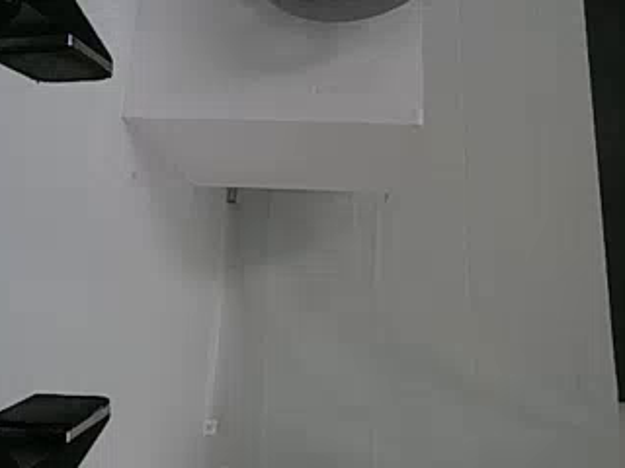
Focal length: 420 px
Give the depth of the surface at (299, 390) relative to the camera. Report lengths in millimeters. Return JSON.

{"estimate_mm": 1013}

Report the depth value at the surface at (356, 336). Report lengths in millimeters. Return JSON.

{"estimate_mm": 1035}

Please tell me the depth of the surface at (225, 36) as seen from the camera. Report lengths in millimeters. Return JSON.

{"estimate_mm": 582}

